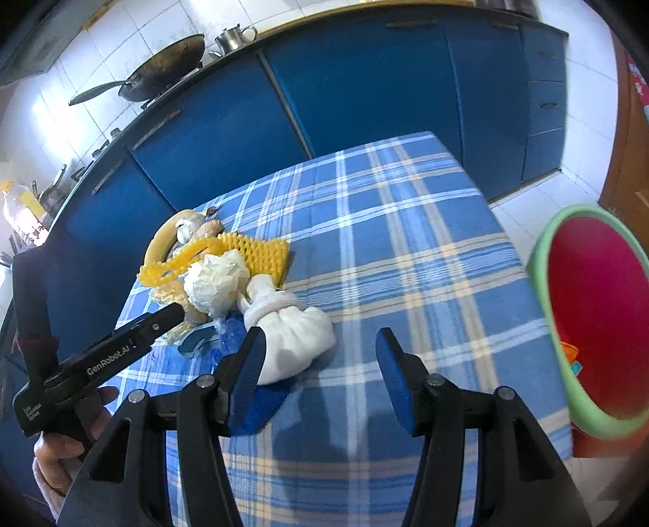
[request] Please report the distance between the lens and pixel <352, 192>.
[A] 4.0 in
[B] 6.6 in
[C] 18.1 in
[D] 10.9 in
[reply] D
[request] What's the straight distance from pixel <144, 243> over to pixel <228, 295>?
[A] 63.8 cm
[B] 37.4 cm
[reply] A
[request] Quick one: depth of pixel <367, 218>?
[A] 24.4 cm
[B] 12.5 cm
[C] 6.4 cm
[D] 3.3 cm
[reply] A
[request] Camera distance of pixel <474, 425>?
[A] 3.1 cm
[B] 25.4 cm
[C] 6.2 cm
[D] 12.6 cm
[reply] C
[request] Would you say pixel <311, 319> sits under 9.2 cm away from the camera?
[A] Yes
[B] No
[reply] B
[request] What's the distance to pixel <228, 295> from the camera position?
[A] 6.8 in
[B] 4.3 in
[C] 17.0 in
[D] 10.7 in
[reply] A
